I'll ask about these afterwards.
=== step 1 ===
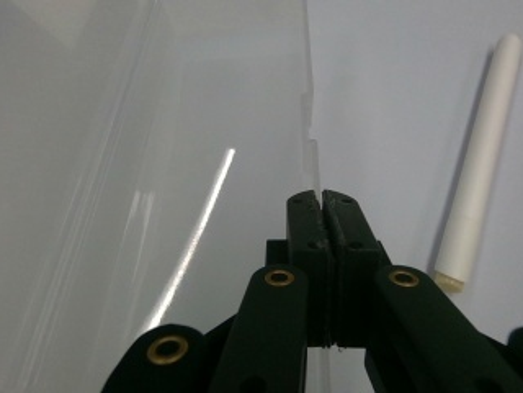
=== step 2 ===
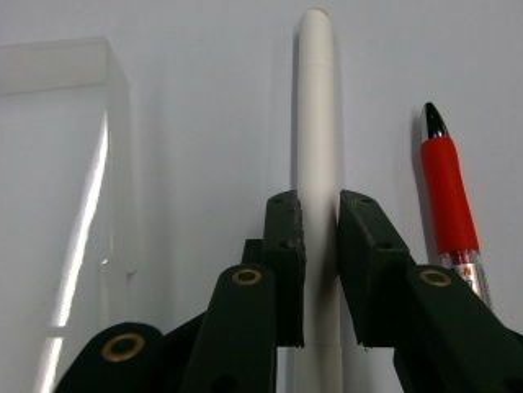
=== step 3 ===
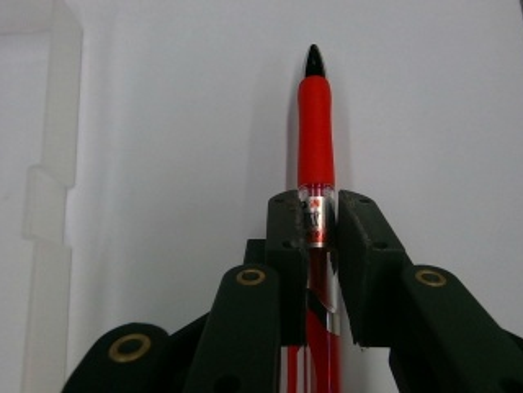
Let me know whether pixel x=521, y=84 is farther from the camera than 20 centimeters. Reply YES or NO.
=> NO
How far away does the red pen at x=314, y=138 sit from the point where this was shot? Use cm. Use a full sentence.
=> The camera is separated from the red pen at x=314, y=138 by 9.6 centimeters.
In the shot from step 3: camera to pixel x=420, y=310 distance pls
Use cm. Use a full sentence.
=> The depth at pixel x=420, y=310 is 5.9 centimeters.
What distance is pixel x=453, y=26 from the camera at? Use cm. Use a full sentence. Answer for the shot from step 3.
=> The picture puts pixel x=453, y=26 at a depth of 14.4 centimeters.
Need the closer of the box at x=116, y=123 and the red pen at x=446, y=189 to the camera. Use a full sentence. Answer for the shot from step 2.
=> Weighing the box at x=116, y=123 against the red pen at x=446, y=189 for camera distance, the nearer is the red pen.
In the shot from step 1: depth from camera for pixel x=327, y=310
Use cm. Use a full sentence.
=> From the lens, pixel x=327, y=310 is about 7.9 centimeters away.
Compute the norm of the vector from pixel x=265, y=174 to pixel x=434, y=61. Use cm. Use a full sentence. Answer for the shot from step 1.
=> The real-world distance between pixel x=265, y=174 and pixel x=434, y=61 is approximately 11.8 centimeters.
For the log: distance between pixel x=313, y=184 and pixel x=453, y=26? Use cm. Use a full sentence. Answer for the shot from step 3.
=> Measured point to point, pixel x=313, y=184 and pixel x=453, y=26 are 10.9 centimeters apart.
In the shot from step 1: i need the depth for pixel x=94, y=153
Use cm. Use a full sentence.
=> From the look of it, pixel x=94, y=153 is 20.1 centimeters from the camera.
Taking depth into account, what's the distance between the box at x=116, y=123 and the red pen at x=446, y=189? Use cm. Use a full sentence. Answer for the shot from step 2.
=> The box at x=116, y=123 and the red pen at x=446, y=189 sit about 11.4 centimeters from each other.
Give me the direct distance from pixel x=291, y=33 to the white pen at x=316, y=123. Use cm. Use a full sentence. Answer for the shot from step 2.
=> In the real scene, pixel x=291, y=33 and the white pen at x=316, y=123 are separated by 5.6 centimeters, point to point.
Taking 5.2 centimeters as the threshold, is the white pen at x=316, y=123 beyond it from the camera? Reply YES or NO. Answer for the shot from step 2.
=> YES
